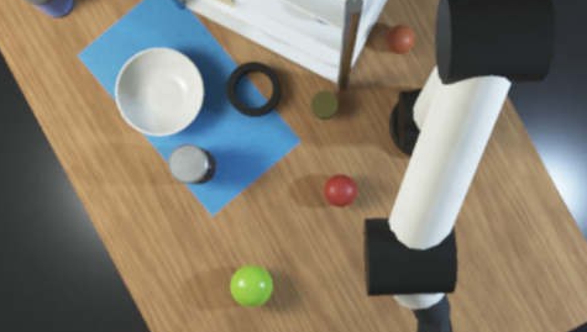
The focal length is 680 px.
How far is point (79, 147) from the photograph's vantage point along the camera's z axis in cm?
139.3

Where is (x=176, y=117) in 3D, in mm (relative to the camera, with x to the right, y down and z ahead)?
(-234, -96, 1376)

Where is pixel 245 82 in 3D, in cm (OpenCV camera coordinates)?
(-9.6, -16.9, 138.3)

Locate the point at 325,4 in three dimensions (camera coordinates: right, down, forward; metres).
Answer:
(0.045, -0.222, 0.942)

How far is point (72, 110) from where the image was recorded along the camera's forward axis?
4.583ft

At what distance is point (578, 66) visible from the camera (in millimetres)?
2061

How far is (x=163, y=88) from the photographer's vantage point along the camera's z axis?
138.6cm

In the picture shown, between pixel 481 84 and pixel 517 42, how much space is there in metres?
0.06

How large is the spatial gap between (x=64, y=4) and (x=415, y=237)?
88.2cm

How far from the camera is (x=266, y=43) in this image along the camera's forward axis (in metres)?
1.37

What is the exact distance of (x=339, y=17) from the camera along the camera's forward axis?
37.01 inches

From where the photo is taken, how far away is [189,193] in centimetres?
137.7

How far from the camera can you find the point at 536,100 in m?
2.06

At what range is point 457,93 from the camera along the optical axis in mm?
796
